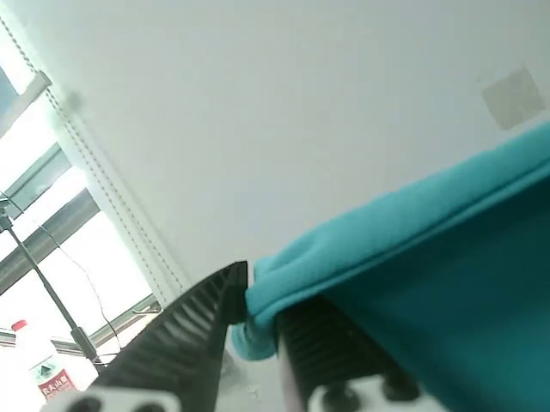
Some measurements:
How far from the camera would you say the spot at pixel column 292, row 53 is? Looks like 61.2cm.
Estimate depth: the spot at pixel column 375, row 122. 58.5cm from the camera.
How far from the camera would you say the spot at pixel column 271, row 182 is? It's about 63.3cm away.
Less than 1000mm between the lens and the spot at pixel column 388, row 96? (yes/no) Yes.
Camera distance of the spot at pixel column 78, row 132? Roughly 71.5cm.
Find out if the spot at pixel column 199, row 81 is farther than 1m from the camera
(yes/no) No.
